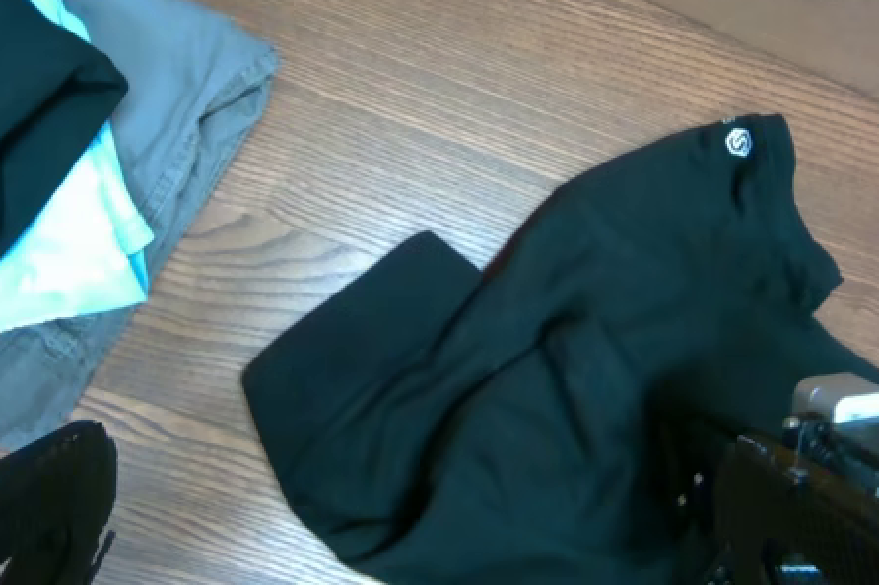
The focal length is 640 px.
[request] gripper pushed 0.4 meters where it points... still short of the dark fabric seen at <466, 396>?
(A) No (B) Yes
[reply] A
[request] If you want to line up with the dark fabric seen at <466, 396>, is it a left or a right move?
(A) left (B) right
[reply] B
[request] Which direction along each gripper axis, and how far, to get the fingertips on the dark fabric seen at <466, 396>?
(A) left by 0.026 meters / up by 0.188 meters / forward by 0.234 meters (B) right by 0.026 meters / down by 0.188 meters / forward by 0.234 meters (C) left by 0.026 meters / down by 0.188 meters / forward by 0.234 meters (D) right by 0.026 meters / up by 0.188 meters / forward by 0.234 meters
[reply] B
